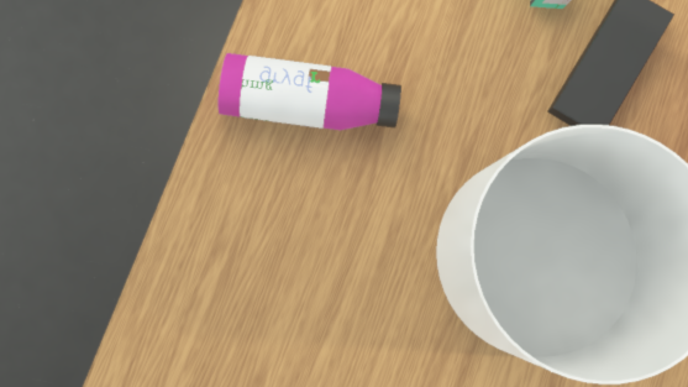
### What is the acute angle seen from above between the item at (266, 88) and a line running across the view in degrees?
approximately 7°

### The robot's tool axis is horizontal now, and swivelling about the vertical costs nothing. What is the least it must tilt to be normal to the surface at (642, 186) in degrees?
approximately 0°

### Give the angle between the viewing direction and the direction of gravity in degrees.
approximately 5°

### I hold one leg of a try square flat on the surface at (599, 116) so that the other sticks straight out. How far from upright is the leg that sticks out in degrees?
approximately 0°

